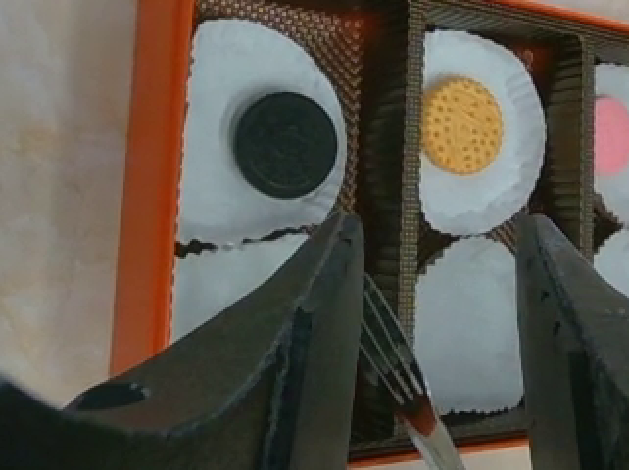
Input: Find the pink cookie @ 612,134 in the image. Is the orange cookie @ 461,124 to the right or left of it?
Output: Left
Input: Taking the black cookie @ 287,143 as the fixed target, in which direction, right or left, must the orange cookie @ 461,124 travel within the frame?
Output: Left
Input: is the black cookie @ 287,143 narrow enough for a gripper opening of 7 cm?
Output: Yes
